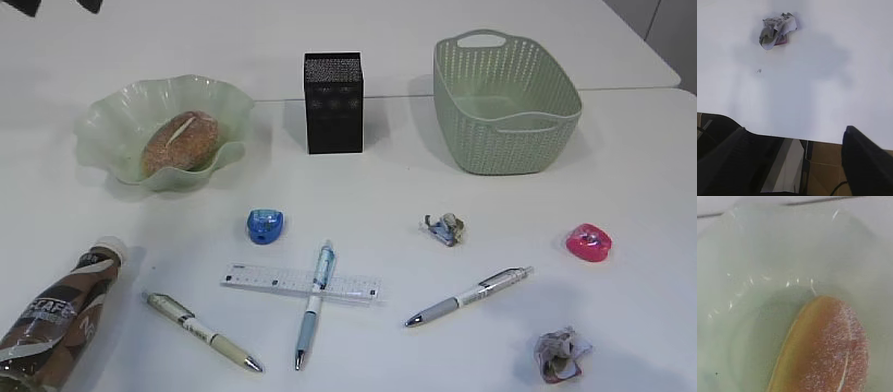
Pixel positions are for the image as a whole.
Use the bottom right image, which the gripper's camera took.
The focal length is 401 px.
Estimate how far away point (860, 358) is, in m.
0.29
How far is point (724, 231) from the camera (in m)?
0.29
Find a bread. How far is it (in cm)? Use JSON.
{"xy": [819, 368], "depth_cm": 27.2}
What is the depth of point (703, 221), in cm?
33.8
